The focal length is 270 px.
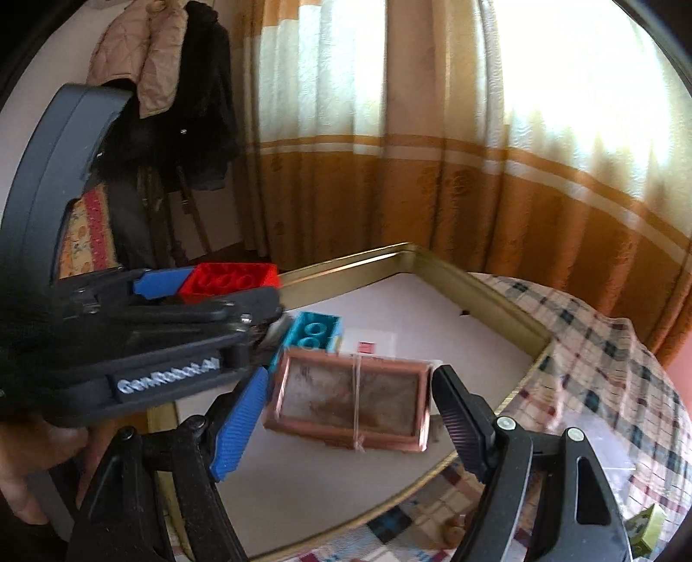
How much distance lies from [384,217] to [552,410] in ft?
1.967

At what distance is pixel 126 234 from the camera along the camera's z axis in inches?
30.00

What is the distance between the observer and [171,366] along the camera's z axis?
0.064 metres

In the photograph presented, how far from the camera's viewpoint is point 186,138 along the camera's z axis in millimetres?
774

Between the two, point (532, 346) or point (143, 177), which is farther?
point (143, 177)

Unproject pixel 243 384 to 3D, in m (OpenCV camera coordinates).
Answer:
(-0.041, 0.034, 0.094)

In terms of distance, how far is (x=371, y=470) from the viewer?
135 mm

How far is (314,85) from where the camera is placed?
75.6cm

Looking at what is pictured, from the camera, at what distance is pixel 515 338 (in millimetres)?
211

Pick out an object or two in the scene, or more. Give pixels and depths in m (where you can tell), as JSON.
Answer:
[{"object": "brown rectangular frame-like box", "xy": [350, 400], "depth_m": 0.106}, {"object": "tray", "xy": [476, 281], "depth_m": 0.242}, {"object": "plaid cloth", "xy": [606, 359]}]

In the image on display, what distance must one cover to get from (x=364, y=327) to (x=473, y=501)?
0.573 feet

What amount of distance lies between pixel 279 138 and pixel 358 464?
1273 millimetres

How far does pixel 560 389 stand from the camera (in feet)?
0.599

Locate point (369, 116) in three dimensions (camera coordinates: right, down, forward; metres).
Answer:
(0.062, -0.551, 0.667)

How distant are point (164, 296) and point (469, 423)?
0.183 metres

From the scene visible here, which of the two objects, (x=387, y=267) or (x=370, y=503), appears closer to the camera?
(x=370, y=503)

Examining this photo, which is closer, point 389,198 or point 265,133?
point 389,198

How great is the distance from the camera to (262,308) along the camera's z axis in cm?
13.1
